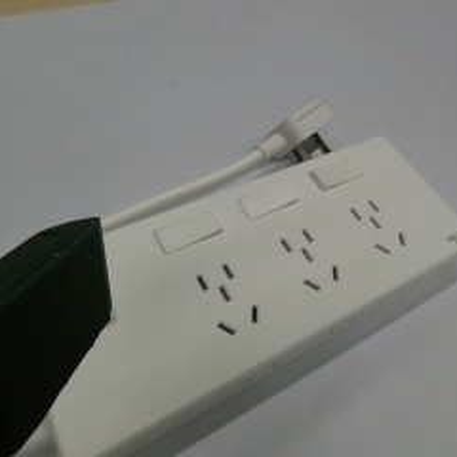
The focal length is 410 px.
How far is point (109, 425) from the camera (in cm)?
14.7
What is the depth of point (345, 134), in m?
0.284
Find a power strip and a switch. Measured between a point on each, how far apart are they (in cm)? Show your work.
Power strip: pixel (250, 271), depth ≈ 18.8 cm
Switch: pixel (200, 227), depth ≈ 19.6 cm
Difference across the image ≈ 3.1 cm
Depth difference = 19.6 − 18.8 = 0.8 cm
Straight-line distance = √(difference across the image² + depth difference²) = √(3.1² + 0.8²) = 3.2 cm
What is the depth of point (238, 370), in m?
0.165
